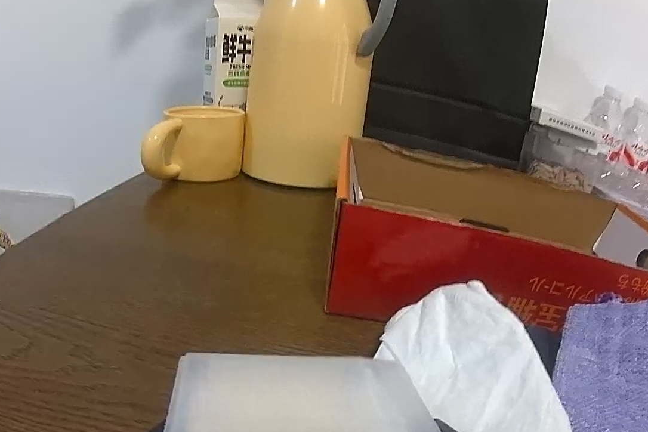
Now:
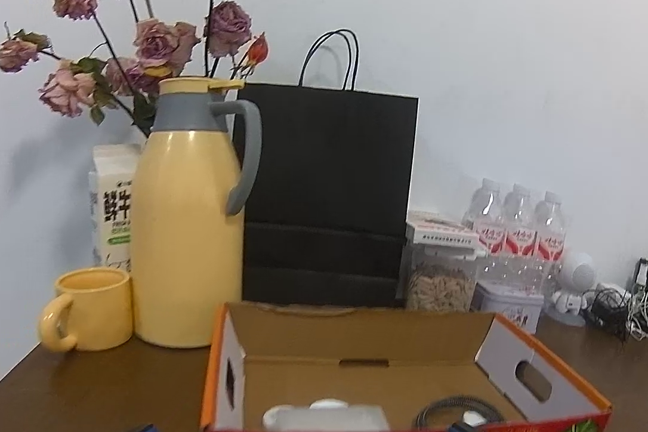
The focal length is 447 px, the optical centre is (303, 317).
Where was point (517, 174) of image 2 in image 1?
[638, 90]
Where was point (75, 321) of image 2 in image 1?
[182, 148]
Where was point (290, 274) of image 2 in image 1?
[410, 139]
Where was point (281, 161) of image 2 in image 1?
[409, 26]
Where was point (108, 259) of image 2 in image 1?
[221, 101]
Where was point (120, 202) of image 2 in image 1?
[239, 45]
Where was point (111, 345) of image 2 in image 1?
[217, 178]
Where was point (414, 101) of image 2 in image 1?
out of view
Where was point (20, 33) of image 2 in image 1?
out of view
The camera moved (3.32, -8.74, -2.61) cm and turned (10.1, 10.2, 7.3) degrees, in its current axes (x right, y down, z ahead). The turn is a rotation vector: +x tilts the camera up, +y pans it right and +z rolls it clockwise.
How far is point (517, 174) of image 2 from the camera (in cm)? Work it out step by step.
Match in image 1: (638, 90)
Lens distortion: too large to triangulate
Depth ≈ 69.7 cm
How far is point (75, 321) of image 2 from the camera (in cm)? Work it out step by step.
Match in image 1: (182, 148)
Lens distortion: too large to triangulate
Depth ≈ 47.1 cm
